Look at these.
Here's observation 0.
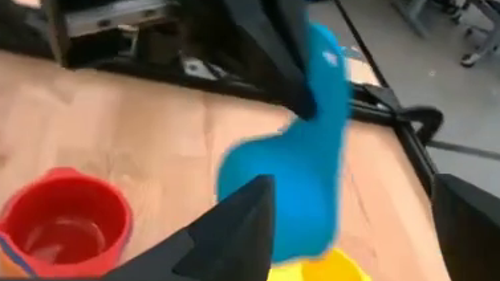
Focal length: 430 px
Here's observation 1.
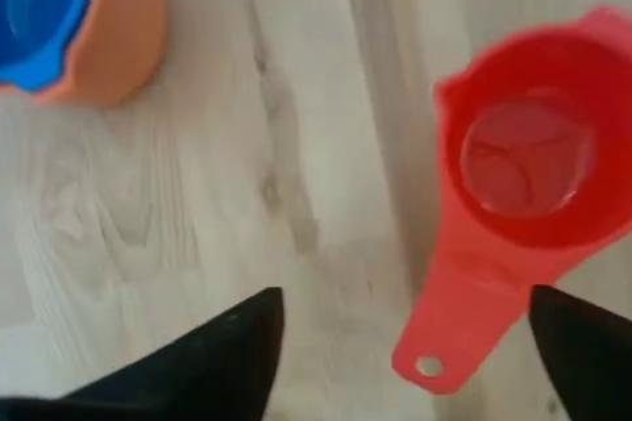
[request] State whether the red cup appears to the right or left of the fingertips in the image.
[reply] right
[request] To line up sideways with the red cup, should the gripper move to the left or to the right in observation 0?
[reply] left
